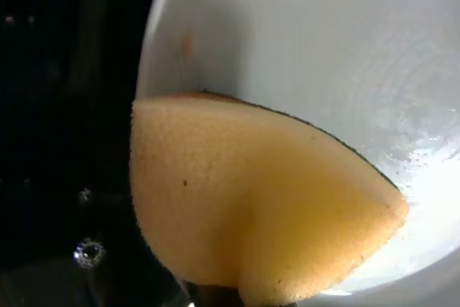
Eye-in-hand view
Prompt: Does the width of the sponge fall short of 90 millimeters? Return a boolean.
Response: True

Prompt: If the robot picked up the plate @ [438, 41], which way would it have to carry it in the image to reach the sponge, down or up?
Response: down

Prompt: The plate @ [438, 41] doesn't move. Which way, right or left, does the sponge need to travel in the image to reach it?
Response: right

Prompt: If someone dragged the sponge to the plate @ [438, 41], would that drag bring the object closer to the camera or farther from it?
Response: farther

